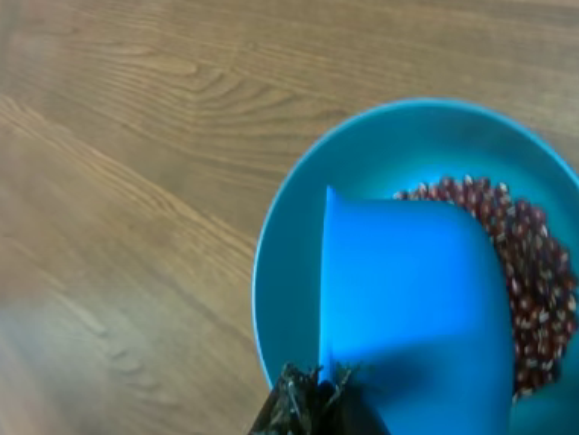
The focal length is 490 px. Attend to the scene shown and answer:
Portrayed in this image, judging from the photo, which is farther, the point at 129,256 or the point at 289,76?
the point at 129,256

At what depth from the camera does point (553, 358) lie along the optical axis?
210 millimetres

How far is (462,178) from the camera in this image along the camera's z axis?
0.806 ft

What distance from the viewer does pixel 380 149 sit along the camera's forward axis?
9.55 inches

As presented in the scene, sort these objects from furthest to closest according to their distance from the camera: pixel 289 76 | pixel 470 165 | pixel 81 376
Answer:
1. pixel 81 376
2. pixel 289 76
3. pixel 470 165

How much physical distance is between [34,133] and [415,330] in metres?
0.693

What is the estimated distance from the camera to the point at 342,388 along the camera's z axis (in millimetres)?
81

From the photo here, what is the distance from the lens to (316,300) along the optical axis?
0.905 feet

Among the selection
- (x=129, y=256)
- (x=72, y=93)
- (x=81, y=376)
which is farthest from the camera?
(x=72, y=93)

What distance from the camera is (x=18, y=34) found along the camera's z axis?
2.471ft

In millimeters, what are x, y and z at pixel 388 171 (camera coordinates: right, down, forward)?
(53, -25, 259)

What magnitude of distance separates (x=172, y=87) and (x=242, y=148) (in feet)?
0.415

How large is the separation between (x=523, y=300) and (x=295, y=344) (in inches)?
4.54

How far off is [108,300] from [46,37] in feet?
1.309

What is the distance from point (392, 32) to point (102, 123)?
14.39 inches

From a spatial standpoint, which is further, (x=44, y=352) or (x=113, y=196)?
(x=44, y=352)

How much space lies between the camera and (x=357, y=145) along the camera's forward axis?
23.7 cm

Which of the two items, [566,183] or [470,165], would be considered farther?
[470,165]

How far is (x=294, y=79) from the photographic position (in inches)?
15.47

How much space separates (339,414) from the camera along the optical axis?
7.3 cm

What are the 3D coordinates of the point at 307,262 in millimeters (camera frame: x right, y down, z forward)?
(11, 25, 273)

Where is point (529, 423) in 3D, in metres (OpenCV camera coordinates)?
(0.105, 0.090, 0.205)

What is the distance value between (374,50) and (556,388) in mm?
246
